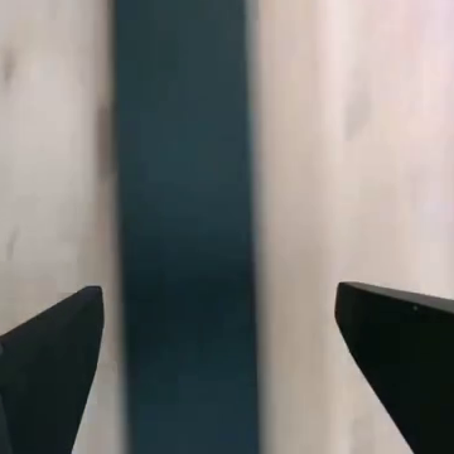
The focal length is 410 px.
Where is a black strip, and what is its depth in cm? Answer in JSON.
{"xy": [182, 68], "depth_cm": 14.8}
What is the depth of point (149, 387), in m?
0.145
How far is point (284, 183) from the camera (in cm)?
15.4
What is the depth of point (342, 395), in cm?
15.8
